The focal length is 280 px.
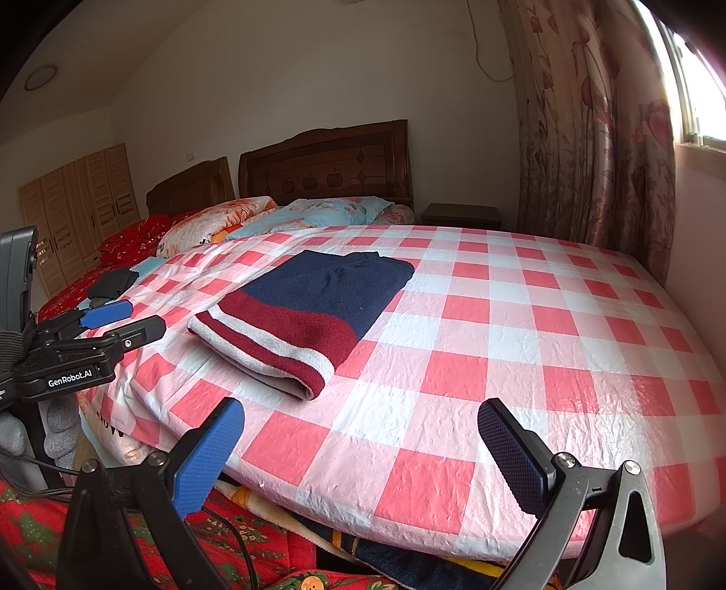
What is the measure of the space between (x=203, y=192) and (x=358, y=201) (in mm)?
1839

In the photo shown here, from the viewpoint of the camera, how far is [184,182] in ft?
7.60

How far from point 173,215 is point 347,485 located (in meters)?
3.48

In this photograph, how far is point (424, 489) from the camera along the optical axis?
156mm

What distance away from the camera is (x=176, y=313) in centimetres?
41.3

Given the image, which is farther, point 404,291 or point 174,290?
point 174,290

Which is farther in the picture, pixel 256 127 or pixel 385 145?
pixel 256 127

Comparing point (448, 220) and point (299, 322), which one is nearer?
point (299, 322)

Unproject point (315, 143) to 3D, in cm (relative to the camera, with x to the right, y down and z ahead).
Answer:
(-33.3, -126.7, 174.7)

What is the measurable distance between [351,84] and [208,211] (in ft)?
4.35

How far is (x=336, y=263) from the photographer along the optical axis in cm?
39.7

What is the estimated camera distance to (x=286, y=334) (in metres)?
0.25

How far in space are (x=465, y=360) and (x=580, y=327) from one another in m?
0.17

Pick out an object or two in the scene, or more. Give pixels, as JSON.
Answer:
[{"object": "wardrobe", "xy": [76, 204]}]

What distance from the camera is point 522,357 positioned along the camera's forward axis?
0.779ft

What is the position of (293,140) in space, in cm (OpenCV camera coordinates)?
(-52.3, -135.9, 180.7)

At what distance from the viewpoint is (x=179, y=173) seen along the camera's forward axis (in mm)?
2311

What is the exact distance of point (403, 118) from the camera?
4.967ft
